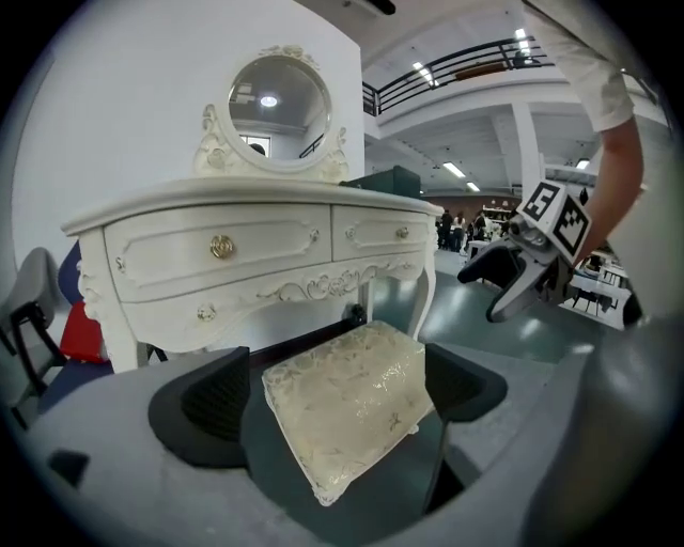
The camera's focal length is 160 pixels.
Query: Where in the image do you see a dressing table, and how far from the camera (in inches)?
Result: (247, 263), 9.2 inches
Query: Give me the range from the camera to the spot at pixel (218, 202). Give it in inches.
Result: 7.1 inches, roughly.
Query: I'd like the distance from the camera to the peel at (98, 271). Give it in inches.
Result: No peel in view, so I can't say.
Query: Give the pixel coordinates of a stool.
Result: (348, 406)
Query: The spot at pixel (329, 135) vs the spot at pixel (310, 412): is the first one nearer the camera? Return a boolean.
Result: False
